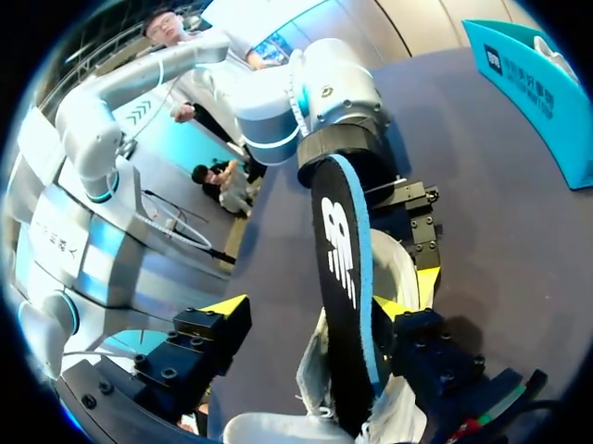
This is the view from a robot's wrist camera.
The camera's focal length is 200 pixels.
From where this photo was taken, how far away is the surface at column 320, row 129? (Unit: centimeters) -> 12.8 cm.
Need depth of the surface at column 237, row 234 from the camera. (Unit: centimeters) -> 214.1 cm.
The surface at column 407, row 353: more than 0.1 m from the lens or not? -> No.
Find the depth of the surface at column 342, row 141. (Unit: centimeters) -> 12.2 cm.
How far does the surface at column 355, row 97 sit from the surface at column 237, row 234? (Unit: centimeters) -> 217.2 cm.
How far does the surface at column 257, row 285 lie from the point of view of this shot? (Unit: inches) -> 13.6 in.
